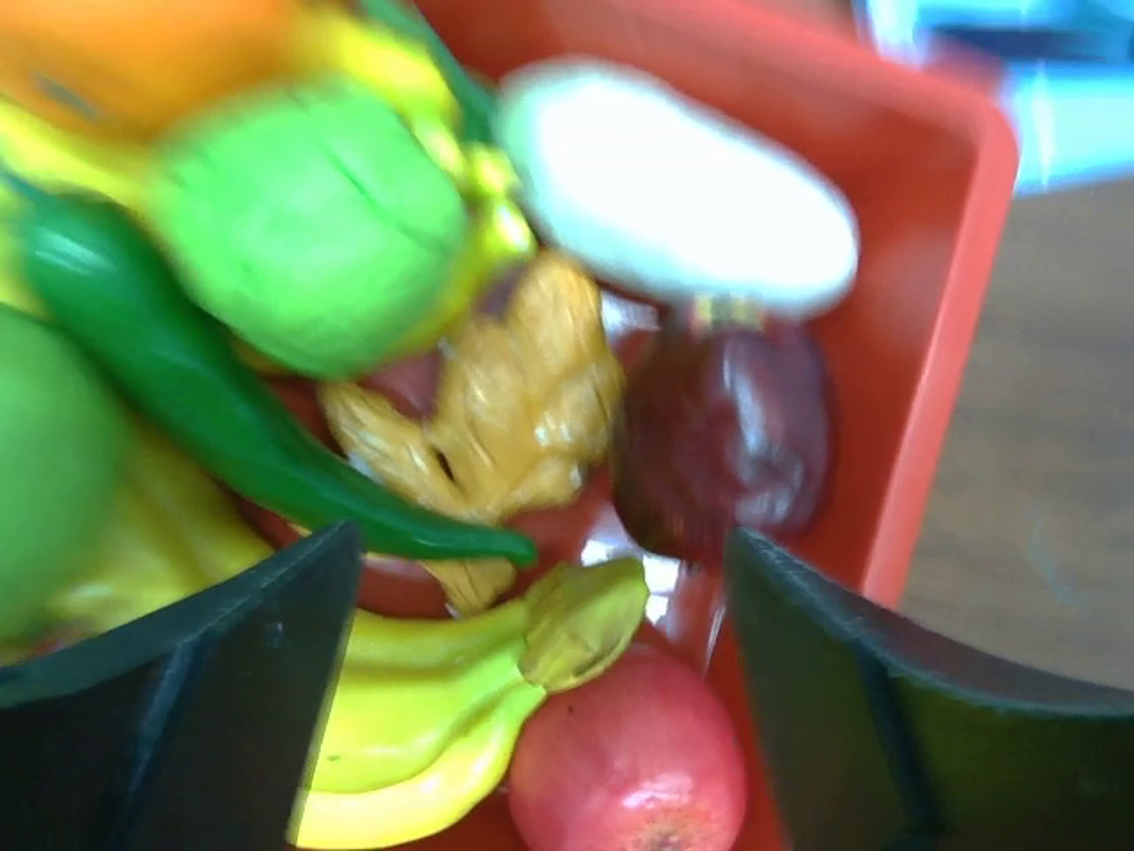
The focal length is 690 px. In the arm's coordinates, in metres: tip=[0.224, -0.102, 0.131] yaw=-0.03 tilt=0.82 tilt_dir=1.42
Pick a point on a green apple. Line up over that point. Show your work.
Green apple: pixel (64, 426)
Spot straight below the gripper: (516, 495)
Offset right in the picture ≈ -0.097 m
Offset up in the picture ≈ 0.025 m
Picture right, in the arm's axes = (cos(yaw), sin(yaw)) = (cos(-0.03), sin(-0.03)) = (1.000, -0.030)
Picture up, in the arm's axes = (-sin(yaw), cos(yaw)) = (0.030, 1.000)
Move = offset right * picture right + offset up * picture up = -0.097 * (1.000, -0.030) + 0.025 * (0.030, 1.000) = (-0.096, 0.028) m
New position = tip + move = (0.224, -0.102) + (-0.096, 0.028) = (0.128, -0.074) m
Distance to move = sqrt((-0.096)^2 + 0.028^2) = 0.100 m
Lined up before moving (within 0.02 m)? 0.100 >= 0.02, so no
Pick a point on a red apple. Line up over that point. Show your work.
Red apple: pixel (628, 763)
Spot straight below the gripper: (516, 495)
Offset right in the picture ≈ 0.030 m
Offset up in the picture ≈ -0.074 m
Picture right, in the arm's axes = (cos(yaw), sin(yaw)) = (cos(-0.03), sin(-0.03)) = (1.000, -0.030)
Picture up, in the arm's axes = (-sin(yaw), cos(yaw)) = (0.030, 1.000)
Move = offset right * picture right + offset up * picture up = 0.030 * (1.000, -0.030) + (-0.074) * (0.030, 1.000) = (0.028, -0.075) m
New position = tip + move = (0.224, -0.102) + (0.028, -0.075) = (0.252, -0.177) m
Distance to move = sqrt(0.028^2 + (-0.075)^2) = 0.080 m
Lined up before moving (within 0.02 m)? 0.080 >= 0.02, so no
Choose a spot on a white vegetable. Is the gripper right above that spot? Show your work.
White vegetable: pixel (679, 204)
Spot straight below the gripper: (516, 495)
Offset right in the picture ≈ 0.047 m
Offset up in the picture ≈ 0.090 m
Picture right, in the arm's axes = (cos(yaw), sin(yaw)) = (cos(-0.03), sin(-0.03)) = (1.000, -0.030)
Picture up, in the arm's axes = (-sin(yaw), cos(yaw)) = (0.030, 1.000)
Move = offset right * picture right + offset up * picture up = 0.047 * (1.000, -0.030) + 0.090 * (0.030, 1.000) = (0.050, 0.089) m
New position = tip + move = (0.224, -0.102) + (0.050, 0.089) = (0.274, -0.013) m
Distance to move = sqrt(0.050^2 + 0.089^2) = 0.102 m
Lined up (within 0.02 m)? 0.102 >= 0.02, so no
